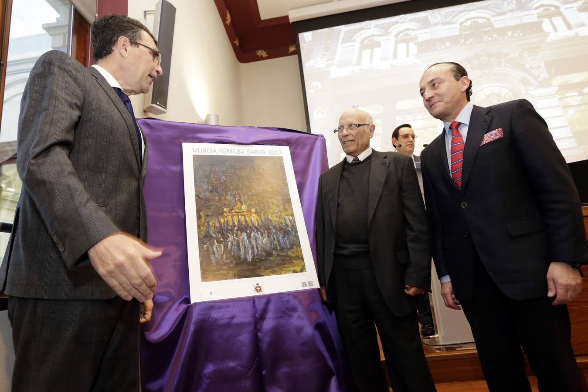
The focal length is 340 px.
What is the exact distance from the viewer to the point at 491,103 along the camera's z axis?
3971mm

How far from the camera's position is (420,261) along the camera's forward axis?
1483 millimetres

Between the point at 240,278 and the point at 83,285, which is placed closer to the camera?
the point at 83,285

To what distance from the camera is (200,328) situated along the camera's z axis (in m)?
1.39

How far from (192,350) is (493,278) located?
117 cm

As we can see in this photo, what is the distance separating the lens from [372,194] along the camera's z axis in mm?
1636

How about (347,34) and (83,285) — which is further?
(347,34)

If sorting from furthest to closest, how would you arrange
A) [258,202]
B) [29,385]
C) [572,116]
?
[572,116]
[258,202]
[29,385]

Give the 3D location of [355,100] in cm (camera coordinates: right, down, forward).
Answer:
(77, -119, 432)

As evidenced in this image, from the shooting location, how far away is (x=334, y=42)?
4484mm

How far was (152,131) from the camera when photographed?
1647 millimetres

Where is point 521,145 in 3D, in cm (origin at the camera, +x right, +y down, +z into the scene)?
(83, -19, 126)

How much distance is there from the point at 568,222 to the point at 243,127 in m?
1.48

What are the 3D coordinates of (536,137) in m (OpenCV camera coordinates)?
(0.87, -0.21, 1.24)

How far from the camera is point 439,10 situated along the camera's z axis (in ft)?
14.2

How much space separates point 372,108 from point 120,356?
155 inches

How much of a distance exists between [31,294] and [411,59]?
444 cm

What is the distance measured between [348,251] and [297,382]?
59 centimetres

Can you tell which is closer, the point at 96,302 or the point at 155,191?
the point at 96,302

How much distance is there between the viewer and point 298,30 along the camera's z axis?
464 centimetres

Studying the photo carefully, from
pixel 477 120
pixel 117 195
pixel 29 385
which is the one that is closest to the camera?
pixel 29 385

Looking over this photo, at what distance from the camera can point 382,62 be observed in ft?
14.2

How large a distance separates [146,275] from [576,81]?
4.92 metres
